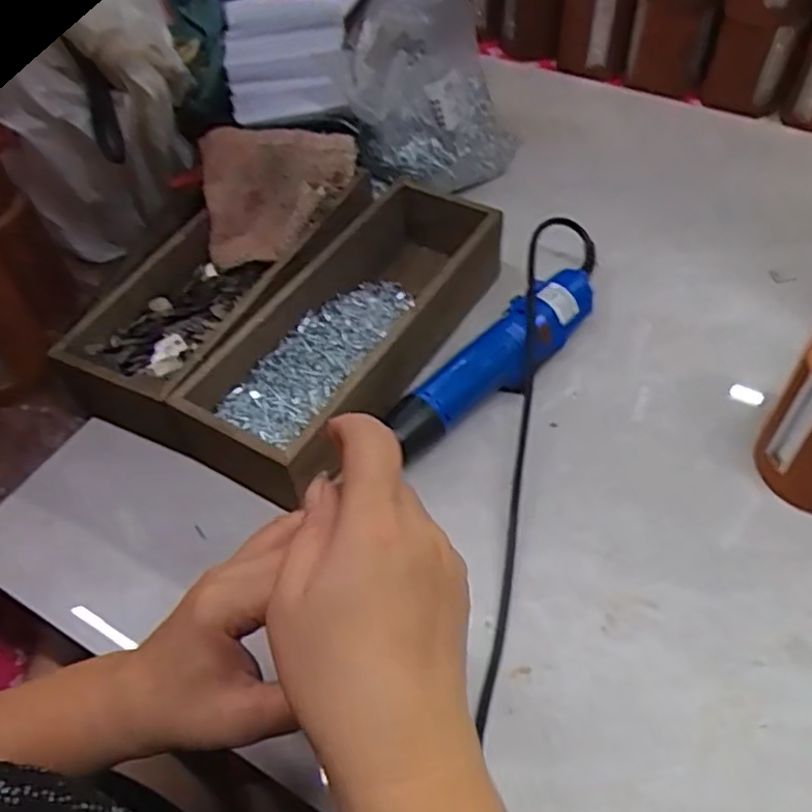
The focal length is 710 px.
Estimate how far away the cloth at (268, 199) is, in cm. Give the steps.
Endpoints: (201, 170), (355, 170)
Real size ≈ 12.6 cm
Size in the image = 355 - 201 = 154 px
Depth = focal length × real size / size in the image = 710 × 12.6 / 154 = 58.1 cm
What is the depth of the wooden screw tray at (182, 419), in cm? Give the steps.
Endpoints: (52, 359), (501, 215)
Real size ≈ 36.3 cm
Size in the image = √((501 - 52)² + (359 - 215)²) = 472 px
Depth = focal length × real size / size in the image = 710 × 36.3 / 472 = 54.6 cm
